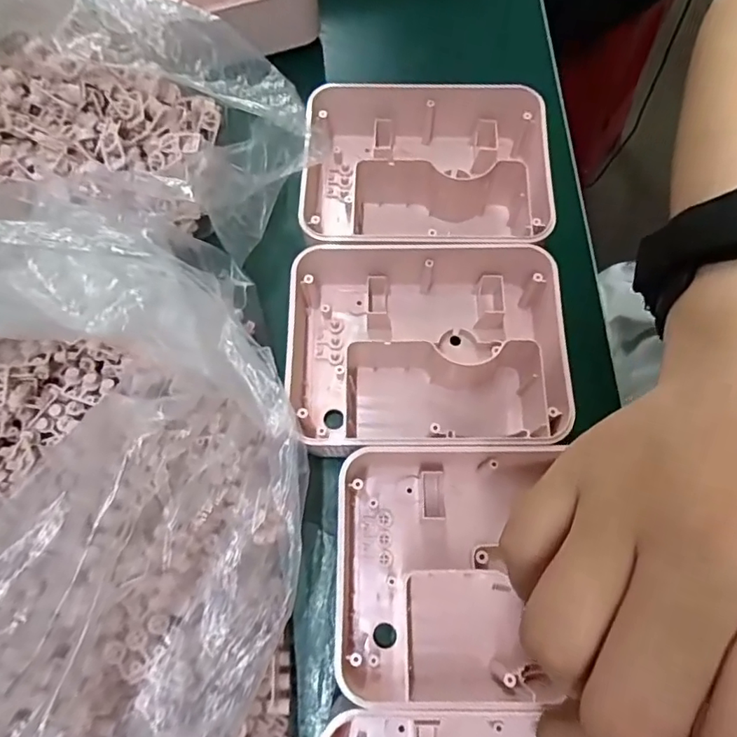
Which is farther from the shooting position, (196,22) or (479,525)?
(196,22)

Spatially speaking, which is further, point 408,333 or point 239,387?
point 408,333

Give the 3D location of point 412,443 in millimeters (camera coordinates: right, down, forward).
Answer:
(19, 32, 228)

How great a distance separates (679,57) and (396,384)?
1055mm

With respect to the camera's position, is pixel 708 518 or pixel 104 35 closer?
pixel 708 518

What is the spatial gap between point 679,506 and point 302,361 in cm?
19.1

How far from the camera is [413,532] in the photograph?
0.25 m

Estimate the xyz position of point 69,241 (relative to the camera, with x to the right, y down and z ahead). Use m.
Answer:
(-0.110, -0.047, 0.194)

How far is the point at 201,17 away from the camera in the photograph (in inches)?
11.22

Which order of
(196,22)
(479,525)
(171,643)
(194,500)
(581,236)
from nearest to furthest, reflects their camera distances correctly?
(171,643), (194,500), (479,525), (196,22), (581,236)

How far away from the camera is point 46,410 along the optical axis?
0.25 meters

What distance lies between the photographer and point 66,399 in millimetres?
257

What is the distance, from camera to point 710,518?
11.0 centimetres

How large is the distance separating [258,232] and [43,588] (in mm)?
187

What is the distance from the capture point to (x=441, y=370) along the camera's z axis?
27.3 centimetres

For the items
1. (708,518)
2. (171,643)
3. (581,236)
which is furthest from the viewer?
(581,236)

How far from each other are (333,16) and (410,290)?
0.720ft

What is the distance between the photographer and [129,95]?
0.29 meters

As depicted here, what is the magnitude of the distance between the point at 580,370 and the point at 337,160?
0.18m

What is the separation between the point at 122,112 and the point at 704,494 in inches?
12.59

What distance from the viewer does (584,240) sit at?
1.024 ft

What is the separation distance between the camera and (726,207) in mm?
164

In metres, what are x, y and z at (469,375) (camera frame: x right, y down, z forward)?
(0.052, 0.004, 0.272)
